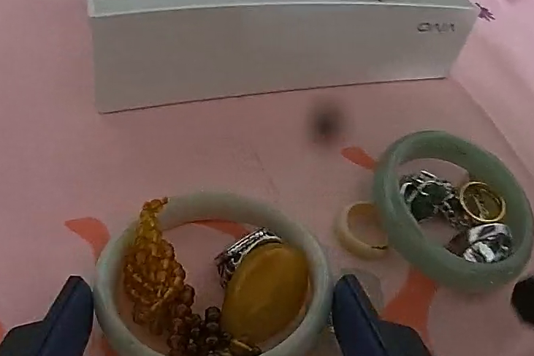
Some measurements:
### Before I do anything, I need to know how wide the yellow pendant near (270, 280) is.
about 2.1 centimeters

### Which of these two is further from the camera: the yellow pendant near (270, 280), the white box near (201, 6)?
the white box

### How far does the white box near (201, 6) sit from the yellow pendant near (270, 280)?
about 9.5 centimeters

